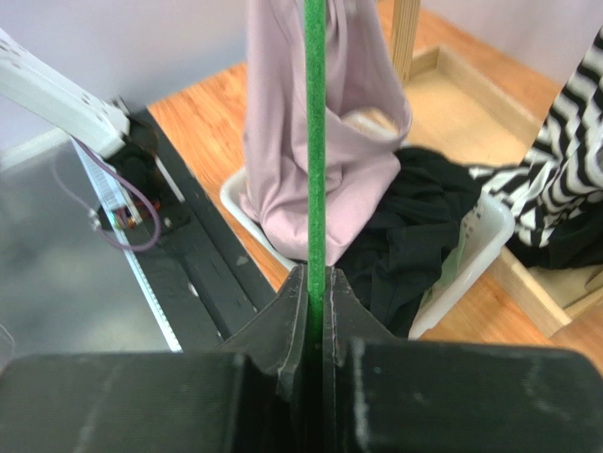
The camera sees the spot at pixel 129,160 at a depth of 61.5 cm.
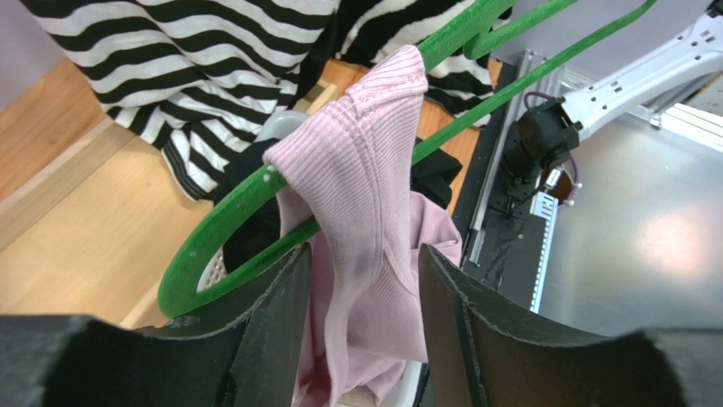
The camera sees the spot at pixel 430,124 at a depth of 66.8 cm.
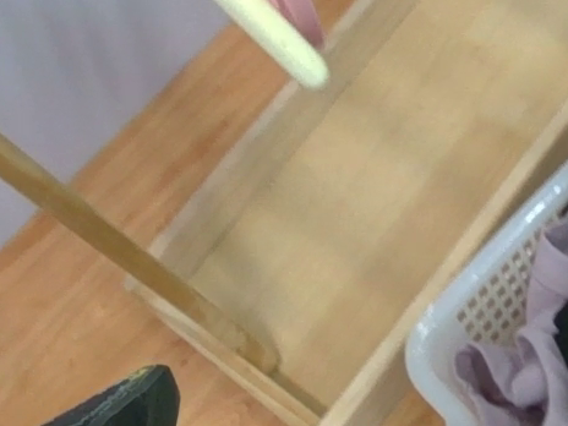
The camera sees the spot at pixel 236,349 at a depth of 59.1 cm.
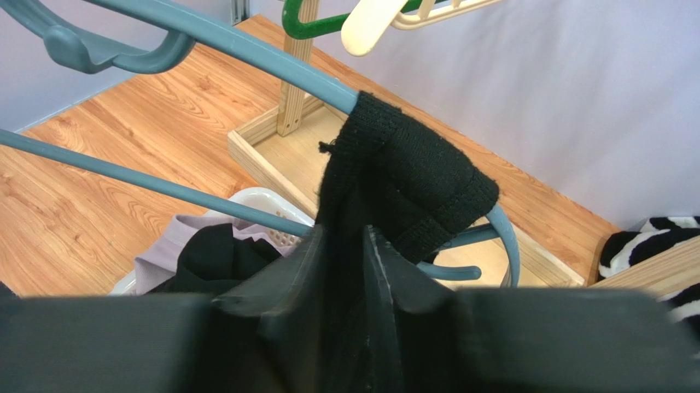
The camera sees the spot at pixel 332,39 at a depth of 79.2 cm.
